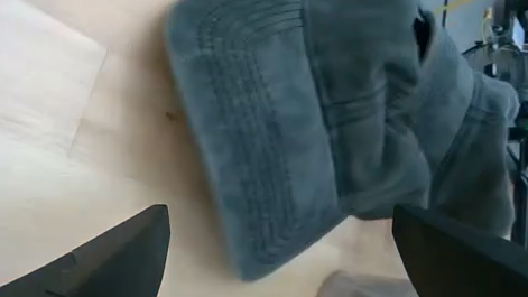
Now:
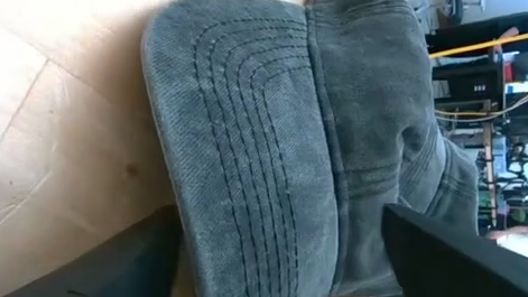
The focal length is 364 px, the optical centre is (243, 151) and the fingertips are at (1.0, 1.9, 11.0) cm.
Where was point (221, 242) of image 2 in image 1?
[220, 150]
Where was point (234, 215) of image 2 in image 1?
[229, 135]
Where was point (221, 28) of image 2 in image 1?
[222, 9]
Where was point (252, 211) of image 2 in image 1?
[244, 132]
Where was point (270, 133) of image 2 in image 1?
[259, 80]
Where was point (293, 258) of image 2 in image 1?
[283, 166]
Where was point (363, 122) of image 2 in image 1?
[343, 64]
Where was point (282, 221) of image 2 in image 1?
[270, 139]
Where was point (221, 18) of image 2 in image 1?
[222, 1]
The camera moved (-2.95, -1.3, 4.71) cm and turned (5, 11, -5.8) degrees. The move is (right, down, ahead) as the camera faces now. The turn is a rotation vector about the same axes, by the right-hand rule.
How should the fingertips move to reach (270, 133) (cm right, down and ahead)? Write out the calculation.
In image 1: (259, 80)
Lens distortion: small
Corrected for the turn = (259, 80) rotated by (-5, -11, 5.8) degrees = (195, 111)
Disparity in x = 195 - 270 = -75 px
Pixels from centre = 195 - 243 = -48 px
Depth = (focal length · move right - pixels from centre · move ahead) / disparity = (364 · (-2.95) - (-48) · 4.71) / (-75) = (-1073.8 - (-226.08)) / (-75) = -847.72 / (-75) = 11.3 cm
Right of the camera = (x - centre x) · depth / focal length = (270 - 243) · 11.3 / 364 = 0.8 cm
Down from the camera = (y - centre y) · depth / focal length = (133 - 151) · 11.3 / 364 = -0.6 cm
Offset = (right, down, depth) - fingertips = (0.8, -0.6, 11.3) - (1.0, 1.9, 11.0) = (-0.2, -2.5, 0.3) cm
Between the fingers? no
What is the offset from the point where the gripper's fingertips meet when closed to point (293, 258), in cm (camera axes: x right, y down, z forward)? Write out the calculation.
In image 1: (283, 166)
Lens distortion: small
Corrected for the turn = (283, 166) rotated by (-5, -11, 5.8) degrees = (210, 198)
Disparity in x = 210 - 293 = -83 px
Pixels from centre = 210 - 243 = -33 px
Depth = (focal length · move right - pixels from centre · move ahead) / disparity = (364 · (-2.95) - (-33) · 4.71) / (-83) = (-1073.8 - (-155.43)) / (-83) = -918.37 / (-83) = 11.1 cm
Right of the camera = (x - centre x) · depth / focal length = (293 - 243) · 11.1 / 364 = 1.5 cm
Down from the camera = (y - centre y) · depth / focal length = (258 - 151) · 11.1 / 364 = 3.3 cm
Offset = (right, down, depth) - fingertips = (1.5, 3.3, 11.1) - (1.0, 1.9, 11.0) = (0.5, 1.4, 0.1) cm
Between the fingers? maybe
